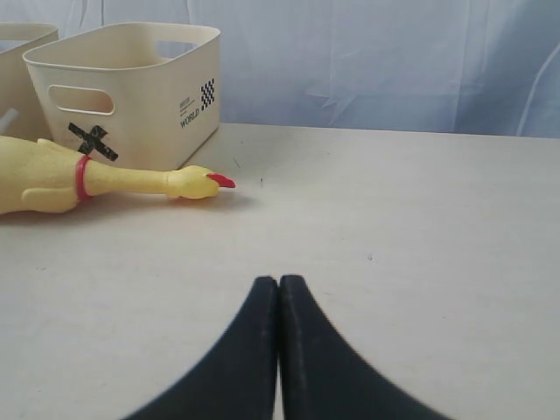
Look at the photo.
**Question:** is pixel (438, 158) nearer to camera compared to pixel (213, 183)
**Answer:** no

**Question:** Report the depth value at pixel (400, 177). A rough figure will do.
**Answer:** about 56 cm

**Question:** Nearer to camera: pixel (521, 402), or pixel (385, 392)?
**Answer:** pixel (385, 392)

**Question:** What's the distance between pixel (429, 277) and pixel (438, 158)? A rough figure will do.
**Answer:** about 25 cm

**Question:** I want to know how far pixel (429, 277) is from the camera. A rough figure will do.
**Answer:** about 40 cm

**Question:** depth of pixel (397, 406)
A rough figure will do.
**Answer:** about 6 cm

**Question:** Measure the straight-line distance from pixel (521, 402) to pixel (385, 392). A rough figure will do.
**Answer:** about 30 cm

